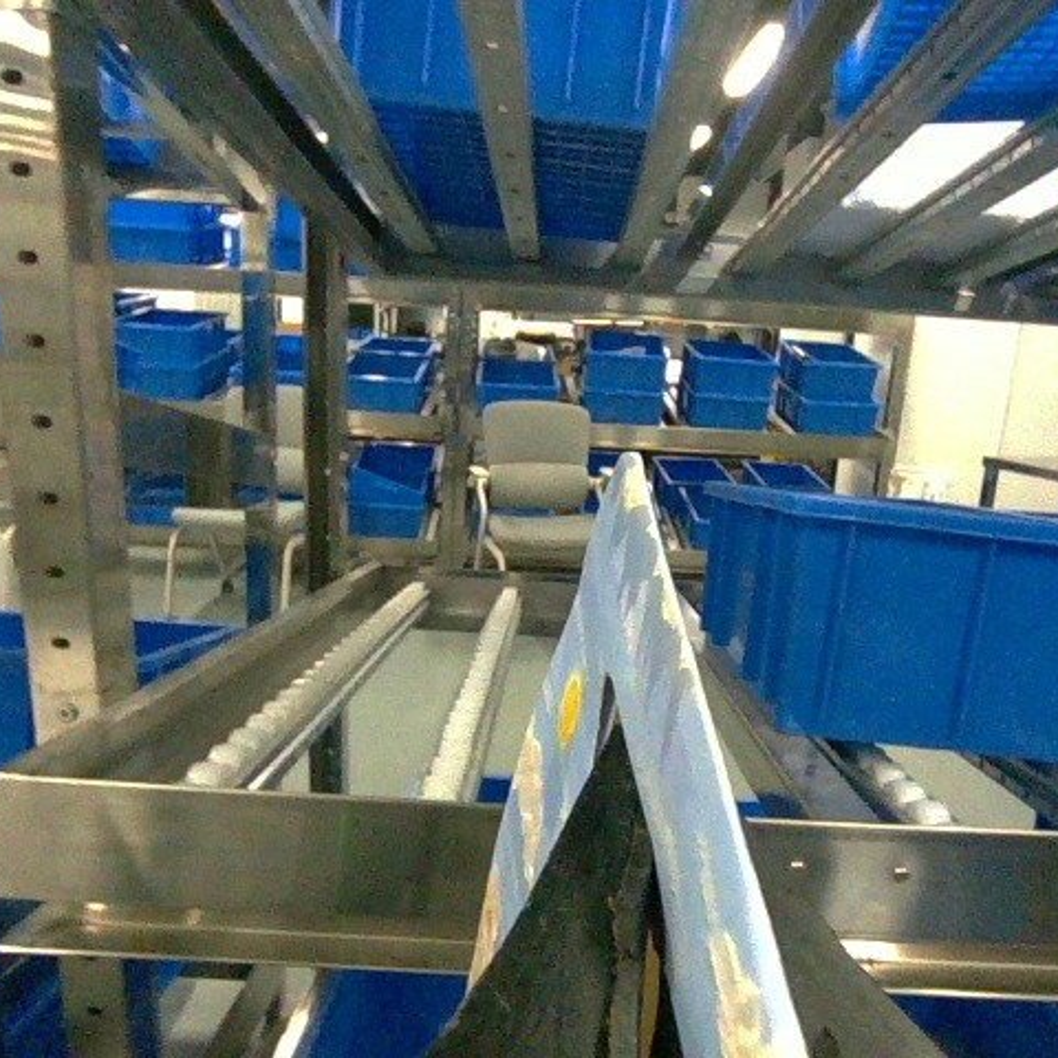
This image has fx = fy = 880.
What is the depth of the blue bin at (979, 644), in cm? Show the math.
Physical size ≈ 17.4 cm
Endpoints: (968, 750), (995, 512)
Apparent size = √((995 − 968)² + (750 − 512)²) = 240 px
Depth = focal length × physical size ÷ apparent size = 880 × 17.4 ÷ 240 = 63.8 cm
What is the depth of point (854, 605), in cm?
63.7
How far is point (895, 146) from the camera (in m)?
0.755
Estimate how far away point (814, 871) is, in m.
0.494
